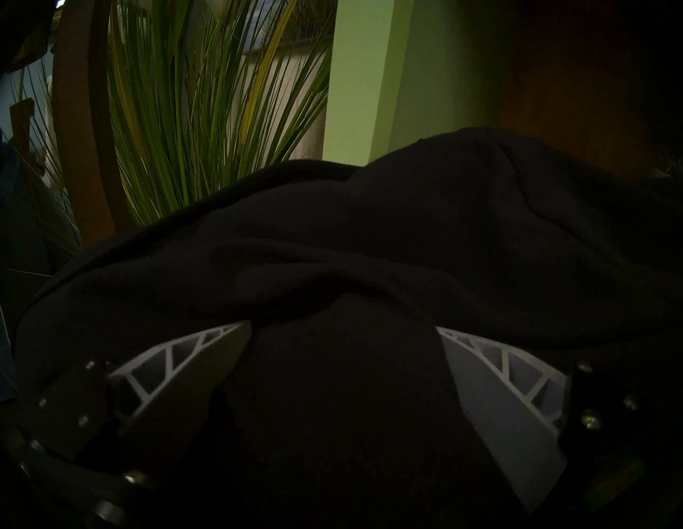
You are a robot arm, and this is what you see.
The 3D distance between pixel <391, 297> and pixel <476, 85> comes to 0.272 m.
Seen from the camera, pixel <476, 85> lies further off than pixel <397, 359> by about 0.149 m.
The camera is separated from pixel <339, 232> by 0.116 m.
